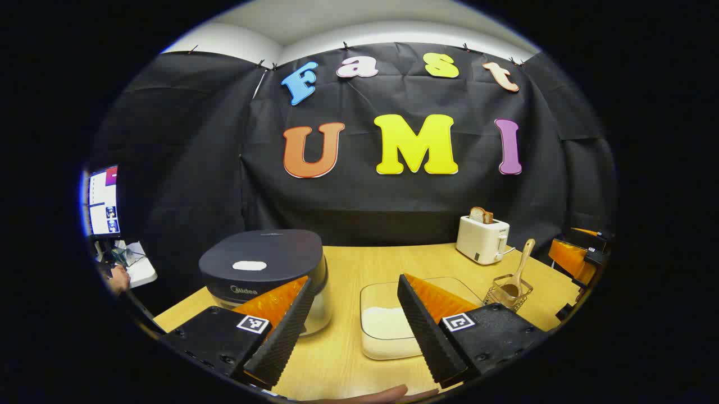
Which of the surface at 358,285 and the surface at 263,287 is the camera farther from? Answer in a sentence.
It would be the surface at 358,285.

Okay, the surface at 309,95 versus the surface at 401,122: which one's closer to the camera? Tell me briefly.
Going with the surface at 401,122.

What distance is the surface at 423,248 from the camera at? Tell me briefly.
684 mm or so.

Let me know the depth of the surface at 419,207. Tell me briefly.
About 663 mm.

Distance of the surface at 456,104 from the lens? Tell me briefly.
Approximately 555 mm.

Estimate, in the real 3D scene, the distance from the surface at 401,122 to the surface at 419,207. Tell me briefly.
Around 396 mm.

